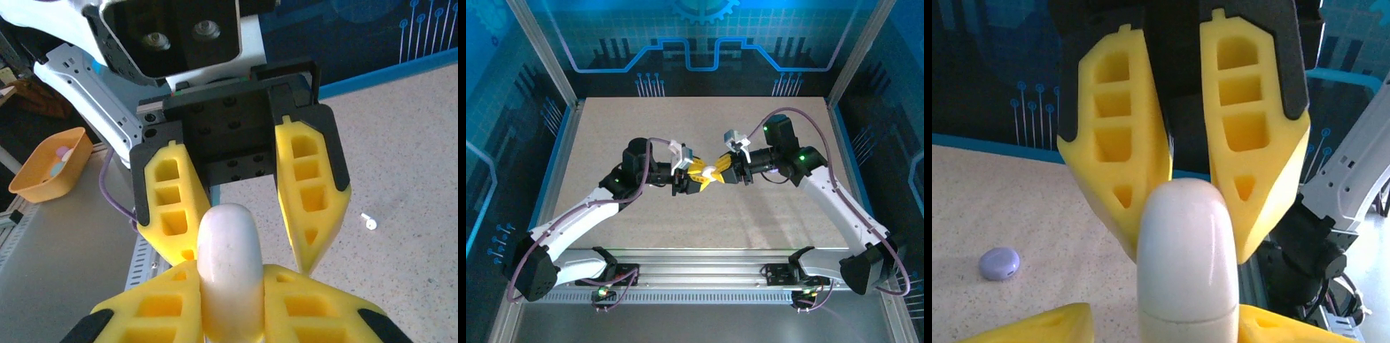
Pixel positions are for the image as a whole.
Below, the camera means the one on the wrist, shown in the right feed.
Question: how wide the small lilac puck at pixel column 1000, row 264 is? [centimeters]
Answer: 5.2 centimeters

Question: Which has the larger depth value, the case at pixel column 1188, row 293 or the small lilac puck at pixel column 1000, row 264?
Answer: the small lilac puck

